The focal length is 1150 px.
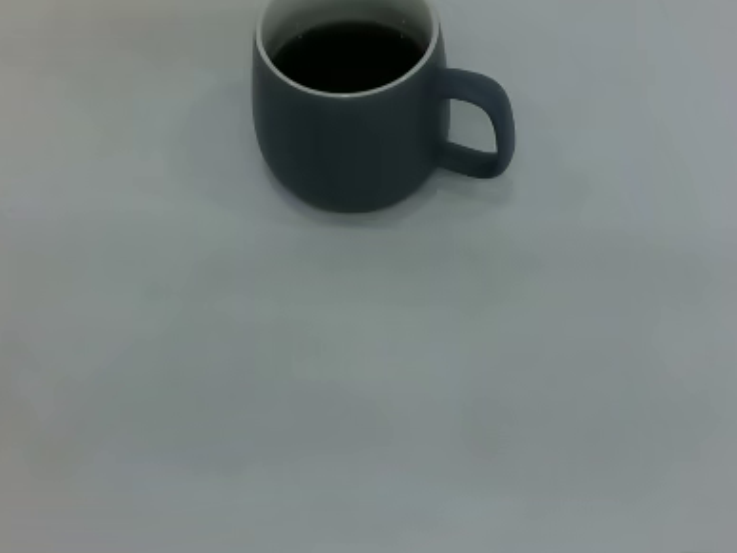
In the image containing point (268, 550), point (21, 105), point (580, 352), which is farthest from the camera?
point (21, 105)

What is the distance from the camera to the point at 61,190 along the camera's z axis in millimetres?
579

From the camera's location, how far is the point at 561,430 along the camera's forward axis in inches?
20.32

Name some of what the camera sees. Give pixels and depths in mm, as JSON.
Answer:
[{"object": "grey cup", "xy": [339, 151], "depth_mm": 525}]

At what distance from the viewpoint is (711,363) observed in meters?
0.535

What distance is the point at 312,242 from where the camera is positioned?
22.29 inches

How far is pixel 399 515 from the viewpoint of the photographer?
493mm

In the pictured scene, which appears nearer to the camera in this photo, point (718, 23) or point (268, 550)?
point (268, 550)

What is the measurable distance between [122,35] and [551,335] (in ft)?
0.936

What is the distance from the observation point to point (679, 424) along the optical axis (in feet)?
1.701

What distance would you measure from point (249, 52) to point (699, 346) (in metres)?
0.282

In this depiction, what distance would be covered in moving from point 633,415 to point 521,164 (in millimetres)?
146

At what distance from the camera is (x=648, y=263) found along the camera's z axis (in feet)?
1.848

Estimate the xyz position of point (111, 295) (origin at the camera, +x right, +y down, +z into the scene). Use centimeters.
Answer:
(-12.2, 0.9, 54.8)

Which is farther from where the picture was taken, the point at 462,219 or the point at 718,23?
the point at 718,23

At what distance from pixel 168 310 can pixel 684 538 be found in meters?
0.254

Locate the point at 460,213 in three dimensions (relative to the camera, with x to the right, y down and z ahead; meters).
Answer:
(0.046, -0.031, 0.577)

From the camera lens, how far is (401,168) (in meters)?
0.551
